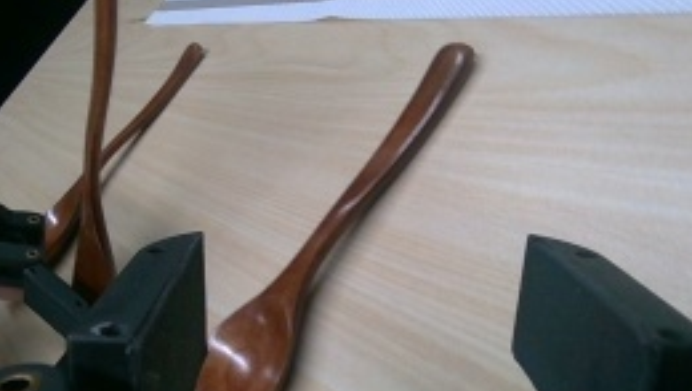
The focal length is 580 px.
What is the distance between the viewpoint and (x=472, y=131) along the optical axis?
0.205 metres

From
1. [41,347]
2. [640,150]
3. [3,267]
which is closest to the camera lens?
[640,150]

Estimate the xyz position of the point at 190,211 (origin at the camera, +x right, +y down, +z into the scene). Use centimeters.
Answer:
(-7.4, 0.8, 27.1)

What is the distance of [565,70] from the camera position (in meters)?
0.198

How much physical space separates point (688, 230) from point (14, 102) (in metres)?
0.584

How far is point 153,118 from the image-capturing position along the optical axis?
34.7cm

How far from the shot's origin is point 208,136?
0.990ft

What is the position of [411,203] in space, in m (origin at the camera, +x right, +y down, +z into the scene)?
(0.022, 0.003, 0.201)

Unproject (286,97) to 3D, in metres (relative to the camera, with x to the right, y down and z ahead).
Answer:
(-0.029, -0.048, 0.283)

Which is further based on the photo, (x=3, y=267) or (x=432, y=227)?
(x=3, y=267)

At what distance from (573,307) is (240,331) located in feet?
0.423

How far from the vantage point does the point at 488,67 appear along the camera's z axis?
219 mm

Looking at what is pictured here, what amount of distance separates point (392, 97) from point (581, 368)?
0.170m

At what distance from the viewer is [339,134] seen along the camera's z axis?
24.4cm

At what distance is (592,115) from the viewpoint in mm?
182

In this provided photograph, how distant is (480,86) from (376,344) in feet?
0.332

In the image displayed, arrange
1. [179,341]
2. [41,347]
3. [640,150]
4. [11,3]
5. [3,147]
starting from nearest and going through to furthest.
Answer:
[179,341] < [640,150] < [41,347] < [3,147] < [11,3]

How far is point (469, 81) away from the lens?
22.0 centimetres

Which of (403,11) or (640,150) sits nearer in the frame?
(640,150)

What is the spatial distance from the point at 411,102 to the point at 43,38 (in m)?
0.621

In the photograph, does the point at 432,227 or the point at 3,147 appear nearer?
the point at 432,227

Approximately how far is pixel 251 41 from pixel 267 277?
17.1 centimetres

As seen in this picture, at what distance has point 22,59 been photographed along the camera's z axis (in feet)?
2.195
